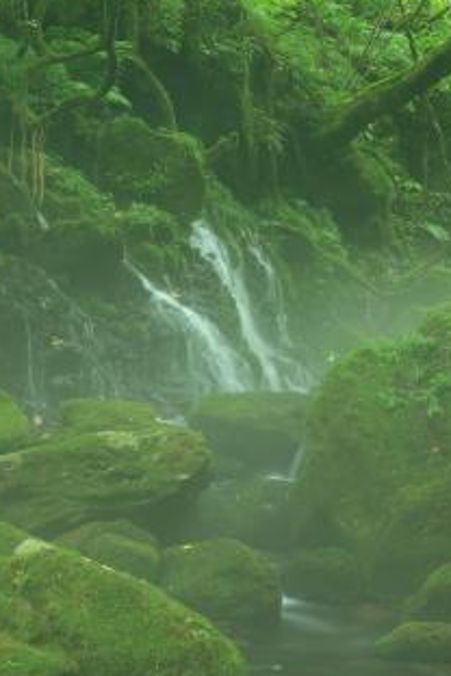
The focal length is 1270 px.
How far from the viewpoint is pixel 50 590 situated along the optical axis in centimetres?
781

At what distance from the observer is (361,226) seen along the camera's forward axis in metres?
21.7

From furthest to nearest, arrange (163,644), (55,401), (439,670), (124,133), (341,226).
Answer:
(341,226) → (124,133) → (55,401) → (439,670) → (163,644)

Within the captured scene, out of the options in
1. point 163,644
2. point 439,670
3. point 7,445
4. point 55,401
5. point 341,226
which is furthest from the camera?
point 341,226

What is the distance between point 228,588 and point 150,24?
38.5 feet

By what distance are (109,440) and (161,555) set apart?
4.72ft

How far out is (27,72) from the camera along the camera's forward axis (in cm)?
1594

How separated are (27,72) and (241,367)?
186 inches

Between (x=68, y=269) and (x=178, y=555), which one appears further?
(x=68, y=269)

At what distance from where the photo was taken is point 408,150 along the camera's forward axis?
23349mm

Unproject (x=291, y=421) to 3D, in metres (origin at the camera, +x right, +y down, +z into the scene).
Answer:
(0.73, 0.93, 14.08)

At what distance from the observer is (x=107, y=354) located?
15.5m

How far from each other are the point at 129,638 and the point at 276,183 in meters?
13.6

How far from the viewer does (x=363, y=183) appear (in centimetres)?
2142

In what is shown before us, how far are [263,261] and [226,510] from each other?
760 cm

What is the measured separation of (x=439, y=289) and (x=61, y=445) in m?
11.0

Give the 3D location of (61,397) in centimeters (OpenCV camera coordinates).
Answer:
(-191, 70, 1473)

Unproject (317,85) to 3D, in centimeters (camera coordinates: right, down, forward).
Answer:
(145, -399, 2031)

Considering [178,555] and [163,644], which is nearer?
[163,644]

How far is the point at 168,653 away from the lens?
7434mm

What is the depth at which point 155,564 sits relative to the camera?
1009cm

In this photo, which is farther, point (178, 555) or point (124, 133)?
point (124, 133)

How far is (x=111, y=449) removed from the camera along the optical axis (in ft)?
37.1
